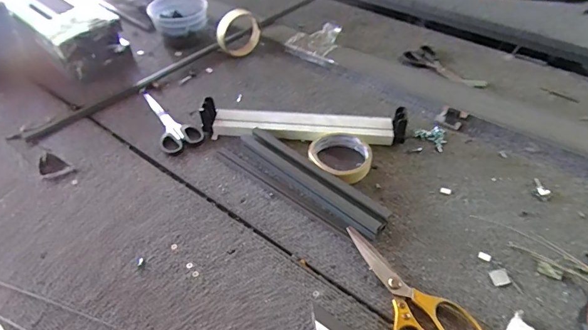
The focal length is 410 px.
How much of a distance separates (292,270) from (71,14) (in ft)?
2.231

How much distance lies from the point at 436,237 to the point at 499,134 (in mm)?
244

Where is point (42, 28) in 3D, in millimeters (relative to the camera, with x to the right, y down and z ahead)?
(-539, -293, 864)

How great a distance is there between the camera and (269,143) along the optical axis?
620 mm

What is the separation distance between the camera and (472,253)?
1.625 ft

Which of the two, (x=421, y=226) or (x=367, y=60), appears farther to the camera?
(x=367, y=60)

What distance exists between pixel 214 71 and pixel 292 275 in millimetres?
478

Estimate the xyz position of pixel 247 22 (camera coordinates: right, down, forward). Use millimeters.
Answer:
(-94, -286, 817)

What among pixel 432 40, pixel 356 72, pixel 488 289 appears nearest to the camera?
pixel 488 289

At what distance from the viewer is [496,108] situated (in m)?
0.702

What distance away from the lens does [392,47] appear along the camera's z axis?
0.858 metres

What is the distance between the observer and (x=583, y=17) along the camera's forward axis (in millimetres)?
1278

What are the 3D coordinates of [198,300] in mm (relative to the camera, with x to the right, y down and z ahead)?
(-107, 152, 456)

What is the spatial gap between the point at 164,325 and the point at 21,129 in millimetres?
471

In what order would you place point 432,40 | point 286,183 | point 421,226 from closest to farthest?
1. point 421,226
2. point 286,183
3. point 432,40

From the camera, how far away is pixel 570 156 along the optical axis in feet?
2.028

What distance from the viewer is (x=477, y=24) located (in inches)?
49.38

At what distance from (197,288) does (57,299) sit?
16.0cm

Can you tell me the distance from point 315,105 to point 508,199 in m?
0.334

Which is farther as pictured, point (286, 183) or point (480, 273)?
point (286, 183)

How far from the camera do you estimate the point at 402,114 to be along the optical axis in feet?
2.031

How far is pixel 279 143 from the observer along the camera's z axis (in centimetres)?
62.8

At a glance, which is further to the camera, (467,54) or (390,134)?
(467,54)
